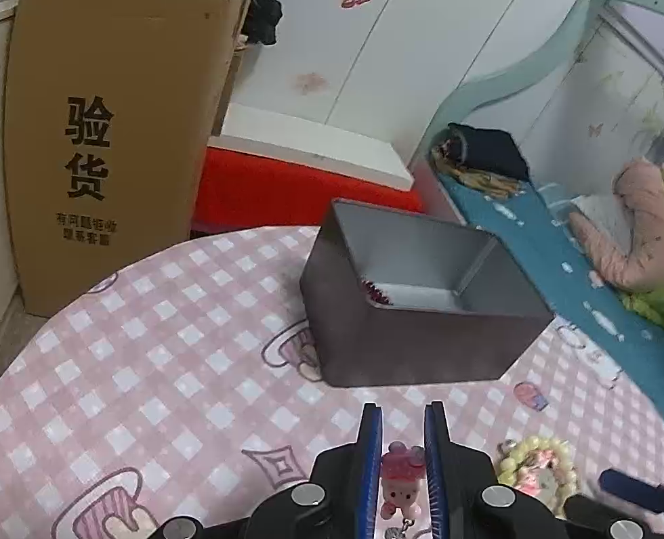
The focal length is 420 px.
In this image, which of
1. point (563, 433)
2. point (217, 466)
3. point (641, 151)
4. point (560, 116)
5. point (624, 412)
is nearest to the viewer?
point (217, 466)

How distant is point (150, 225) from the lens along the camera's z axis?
0.855 meters

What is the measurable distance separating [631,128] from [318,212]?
5.135 ft

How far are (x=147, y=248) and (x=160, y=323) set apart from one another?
735mm

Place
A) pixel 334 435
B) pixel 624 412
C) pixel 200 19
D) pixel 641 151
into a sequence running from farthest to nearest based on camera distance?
1. pixel 641 151
2. pixel 200 19
3. pixel 624 412
4. pixel 334 435

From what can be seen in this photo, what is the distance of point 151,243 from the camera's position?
88.4cm

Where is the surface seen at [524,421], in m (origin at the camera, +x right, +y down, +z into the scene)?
(0.136, 0.108, 0.263)

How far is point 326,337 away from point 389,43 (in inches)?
54.74

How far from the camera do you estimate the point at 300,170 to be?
1239 millimetres

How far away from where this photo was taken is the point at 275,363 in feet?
0.783

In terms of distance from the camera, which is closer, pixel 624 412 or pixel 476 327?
pixel 476 327

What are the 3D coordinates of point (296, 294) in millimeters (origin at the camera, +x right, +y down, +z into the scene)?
(-25, 17, 289)

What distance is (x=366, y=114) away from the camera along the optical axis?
4.954ft

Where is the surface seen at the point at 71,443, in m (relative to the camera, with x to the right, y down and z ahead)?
(-0.128, 0.076, 0.159)

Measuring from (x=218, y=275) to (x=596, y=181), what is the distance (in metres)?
2.081

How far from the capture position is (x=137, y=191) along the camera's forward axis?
0.795m

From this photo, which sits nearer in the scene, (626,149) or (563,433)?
(563,433)

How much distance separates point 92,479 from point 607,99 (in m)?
2.058

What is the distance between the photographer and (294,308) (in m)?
0.278

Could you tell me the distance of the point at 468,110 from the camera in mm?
1495

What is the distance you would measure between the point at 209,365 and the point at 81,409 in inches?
3.04

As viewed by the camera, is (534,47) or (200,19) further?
(534,47)

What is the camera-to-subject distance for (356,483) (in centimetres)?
8.1
